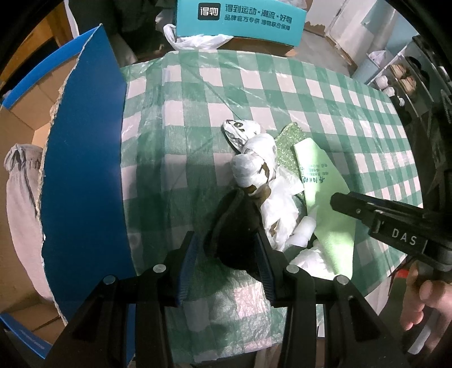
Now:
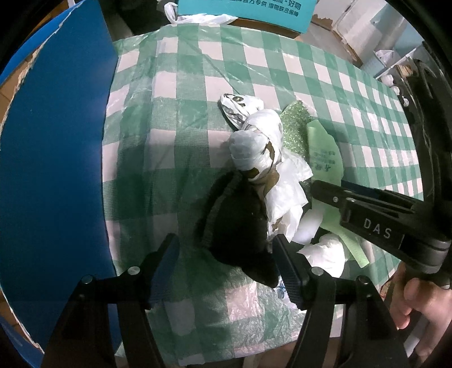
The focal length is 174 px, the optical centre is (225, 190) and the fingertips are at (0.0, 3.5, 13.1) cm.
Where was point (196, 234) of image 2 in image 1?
[205, 245]
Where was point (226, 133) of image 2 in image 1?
[229, 155]
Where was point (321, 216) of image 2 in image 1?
[314, 223]
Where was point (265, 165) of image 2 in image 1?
[261, 182]
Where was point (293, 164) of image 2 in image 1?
[286, 180]
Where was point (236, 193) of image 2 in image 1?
[239, 207]
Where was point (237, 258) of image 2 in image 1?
[239, 262]
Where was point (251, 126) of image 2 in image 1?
[249, 150]
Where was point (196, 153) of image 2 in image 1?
[205, 174]
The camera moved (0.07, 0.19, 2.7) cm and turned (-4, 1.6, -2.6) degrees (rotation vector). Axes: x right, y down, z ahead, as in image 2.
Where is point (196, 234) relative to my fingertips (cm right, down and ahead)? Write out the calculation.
In image 1: (205, 245)
Lens distortion: small
Without the rotation = (205, 245) rotated by (4, -1.6, 2.6) degrees = (198, 231)
Shift in y = 231 - 234 = -3 px, too small to triangulate
Depth by eye ≈ 13.0 cm
Right of the camera = (x - centre x) * depth / focal length = (196 - 225) * 13.0 / 174 = -2.2 cm
Down from the camera = (y - centre y) * depth / focal length = (234 - 190) * 13.0 / 174 = 3.3 cm
Offset = (right, down, depth) - fingertips = (-2.2, 3.3, 13.0) - (0.0, 3.5, 13.1) = (-2.2, -0.2, -0.1) cm
Between the fingers? maybe
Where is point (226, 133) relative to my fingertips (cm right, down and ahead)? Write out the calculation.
In image 1: (229, 155)
Lens distortion: small
Without the rotation = (229, 155) rotated by (4, -1.6, 2.6) degrees = (226, 142)
Shift in y = 142 - 133 = 9 px, too small to triangulate
Depth by eye ≈ 15.3 cm
Right of the camera ≈ 0.2 cm
Down from the camera ≈ -5.2 cm
Offset = (right, down, depth) - fingertips = (0.2, -5.2, 15.3) - (0.0, 3.5, 13.1) = (0.2, -8.7, 2.2) cm
Between the fingers? no
